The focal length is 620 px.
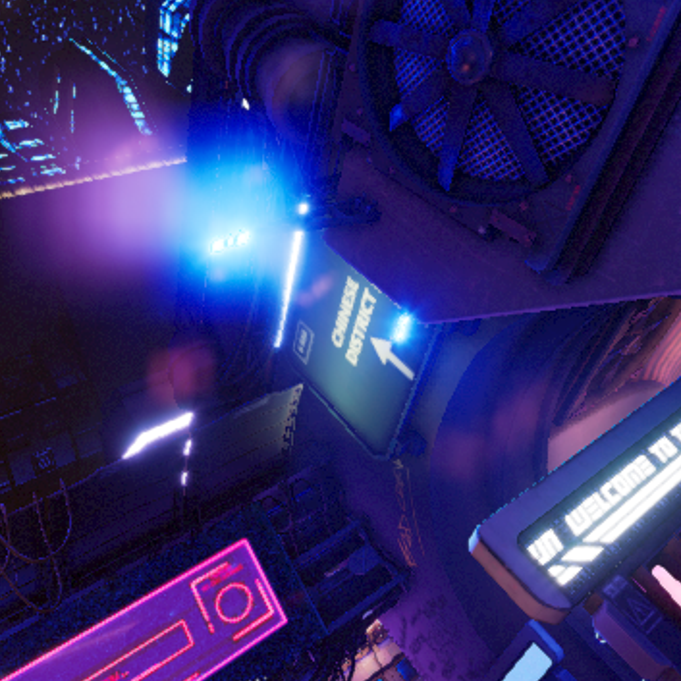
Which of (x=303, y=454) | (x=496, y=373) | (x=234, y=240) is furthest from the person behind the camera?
(x=303, y=454)

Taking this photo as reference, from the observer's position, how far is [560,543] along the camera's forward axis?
6.50 m

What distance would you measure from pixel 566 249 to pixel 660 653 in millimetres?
4012

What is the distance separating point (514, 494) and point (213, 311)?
613 inches

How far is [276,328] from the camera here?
21.8 meters

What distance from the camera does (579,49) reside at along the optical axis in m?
7.06

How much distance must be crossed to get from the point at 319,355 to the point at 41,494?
228 ft

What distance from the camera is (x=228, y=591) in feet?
66.3

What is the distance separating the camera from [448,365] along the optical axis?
60.4 ft

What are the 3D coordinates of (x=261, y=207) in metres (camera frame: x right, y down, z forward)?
(-2.60, -4.35, 19.53)

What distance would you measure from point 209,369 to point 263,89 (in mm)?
15753

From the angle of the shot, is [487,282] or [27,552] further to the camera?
[27,552]

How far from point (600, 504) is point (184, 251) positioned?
53.3 m

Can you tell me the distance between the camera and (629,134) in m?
6.83

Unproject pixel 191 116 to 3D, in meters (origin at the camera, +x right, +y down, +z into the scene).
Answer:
(-12.19, -18.40, 47.43)

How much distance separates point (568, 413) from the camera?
23388 mm

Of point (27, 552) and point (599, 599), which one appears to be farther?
point (27, 552)

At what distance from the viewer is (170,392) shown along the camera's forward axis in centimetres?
5583

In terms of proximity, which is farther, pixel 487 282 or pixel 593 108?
pixel 487 282

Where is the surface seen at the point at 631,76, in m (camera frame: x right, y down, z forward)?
(2.86, -2.67, 6.37)

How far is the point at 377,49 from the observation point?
890cm

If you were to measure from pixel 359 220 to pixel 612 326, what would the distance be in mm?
12760

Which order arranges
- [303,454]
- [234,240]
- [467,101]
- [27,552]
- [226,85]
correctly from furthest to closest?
1. [226,85]
2. [303,454]
3. [27,552]
4. [234,240]
5. [467,101]
